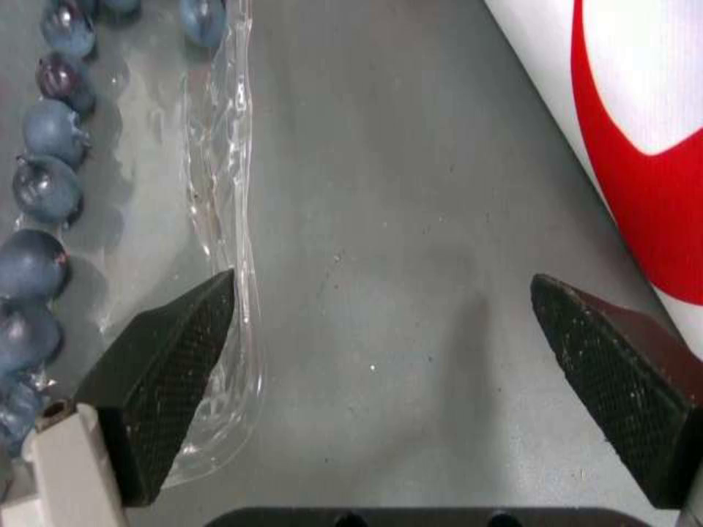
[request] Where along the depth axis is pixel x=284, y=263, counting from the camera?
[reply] Roughly 144 millimeters.
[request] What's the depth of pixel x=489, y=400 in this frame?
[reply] Roughly 133 millimeters.
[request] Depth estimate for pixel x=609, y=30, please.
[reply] Roughly 128 millimeters.
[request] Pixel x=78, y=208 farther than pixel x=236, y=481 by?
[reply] Roughly 20 millimeters.
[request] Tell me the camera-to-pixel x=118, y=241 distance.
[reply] Roughly 139 millimeters.
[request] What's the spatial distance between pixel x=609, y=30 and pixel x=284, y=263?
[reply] Roughly 139 millimeters.
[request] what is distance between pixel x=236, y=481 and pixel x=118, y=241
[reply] Roughly 84 millimeters.
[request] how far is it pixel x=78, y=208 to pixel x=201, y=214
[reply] Roughly 49 millimeters.
